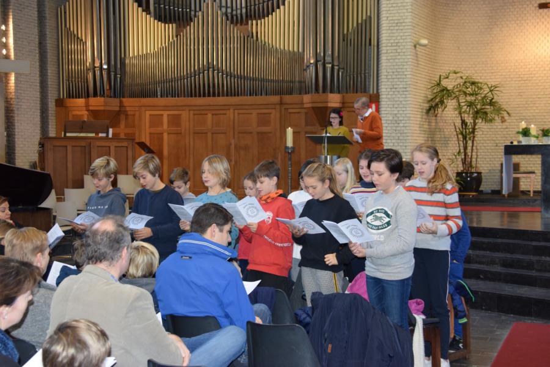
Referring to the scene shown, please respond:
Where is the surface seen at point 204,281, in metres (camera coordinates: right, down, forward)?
(-0.34, 0.47, 3.00)

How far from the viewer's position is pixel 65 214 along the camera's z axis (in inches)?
351

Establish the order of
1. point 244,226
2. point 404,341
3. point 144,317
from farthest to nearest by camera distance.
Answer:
1. point 244,226
2. point 404,341
3. point 144,317

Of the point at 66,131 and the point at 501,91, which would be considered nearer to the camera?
the point at 66,131

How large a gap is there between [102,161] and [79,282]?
2772 mm

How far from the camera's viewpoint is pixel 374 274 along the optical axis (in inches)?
155

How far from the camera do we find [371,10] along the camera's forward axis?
11750 millimetres

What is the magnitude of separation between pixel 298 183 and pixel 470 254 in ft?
17.2

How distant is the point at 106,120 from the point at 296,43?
13.7ft

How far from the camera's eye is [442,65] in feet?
43.7

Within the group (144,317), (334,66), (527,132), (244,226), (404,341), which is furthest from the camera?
(334,66)

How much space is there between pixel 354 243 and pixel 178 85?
9.54m

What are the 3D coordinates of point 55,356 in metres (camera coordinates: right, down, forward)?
(-0.69, 0.54, 1.97)

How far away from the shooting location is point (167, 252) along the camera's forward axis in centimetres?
505

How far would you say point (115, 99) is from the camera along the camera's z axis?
41.8 feet

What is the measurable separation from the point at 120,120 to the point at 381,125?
20.7 ft

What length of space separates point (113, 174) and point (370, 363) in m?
3.04

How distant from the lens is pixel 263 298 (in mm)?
3729

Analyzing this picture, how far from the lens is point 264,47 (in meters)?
12.2

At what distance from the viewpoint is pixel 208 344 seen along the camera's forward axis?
2.91 m

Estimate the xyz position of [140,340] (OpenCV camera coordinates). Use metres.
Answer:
(-0.55, 0.64, 2.56)

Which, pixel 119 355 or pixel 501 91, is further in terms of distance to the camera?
pixel 501 91

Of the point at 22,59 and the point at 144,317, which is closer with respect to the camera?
the point at 144,317
